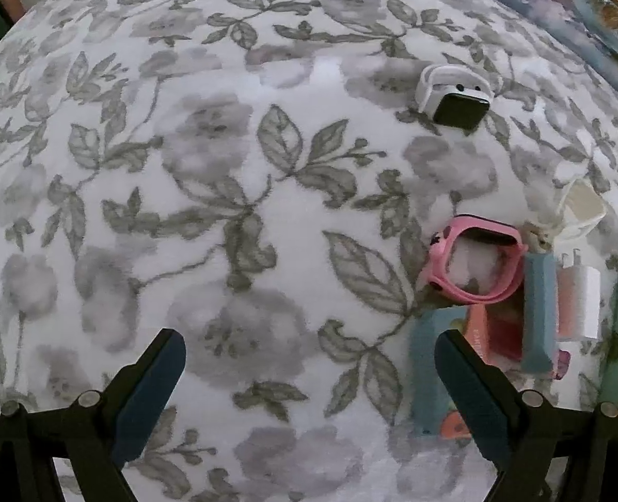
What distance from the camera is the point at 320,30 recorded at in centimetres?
20.7

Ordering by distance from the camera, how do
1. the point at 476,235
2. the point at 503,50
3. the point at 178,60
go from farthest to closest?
the point at 503,50 > the point at 178,60 > the point at 476,235

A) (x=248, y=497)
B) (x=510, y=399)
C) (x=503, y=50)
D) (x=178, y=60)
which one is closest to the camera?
(x=510, y=399)

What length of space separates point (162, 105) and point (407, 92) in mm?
170

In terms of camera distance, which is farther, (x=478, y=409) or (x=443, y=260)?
(x=443, y=260)

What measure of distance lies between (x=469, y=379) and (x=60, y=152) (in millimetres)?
276

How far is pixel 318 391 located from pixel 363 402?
0.080 feet

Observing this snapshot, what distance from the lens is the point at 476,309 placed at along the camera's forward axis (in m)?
0.142

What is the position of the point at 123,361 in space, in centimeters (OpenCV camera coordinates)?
(-10.3, 6.3, 14.7)

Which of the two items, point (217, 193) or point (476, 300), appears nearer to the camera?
point (476, 300)

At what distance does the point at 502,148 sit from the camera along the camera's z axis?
189mm

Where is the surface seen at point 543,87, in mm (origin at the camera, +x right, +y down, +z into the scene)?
(225, -154, 210)

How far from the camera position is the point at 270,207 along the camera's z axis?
17.1 cm

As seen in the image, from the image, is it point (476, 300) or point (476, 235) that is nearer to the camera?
point (476, 300)

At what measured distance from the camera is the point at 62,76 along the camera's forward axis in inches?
7.59

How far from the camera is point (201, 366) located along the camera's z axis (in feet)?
0.493

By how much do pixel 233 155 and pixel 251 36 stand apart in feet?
0.369

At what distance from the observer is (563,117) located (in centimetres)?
20.1

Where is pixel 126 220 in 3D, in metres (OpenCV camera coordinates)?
(-0.108, -0.018, 0.165)

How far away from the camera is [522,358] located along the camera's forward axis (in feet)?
0.407

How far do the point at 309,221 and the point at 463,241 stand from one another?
9.1cm

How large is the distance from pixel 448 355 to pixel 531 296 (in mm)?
75

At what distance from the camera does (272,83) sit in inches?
7.45
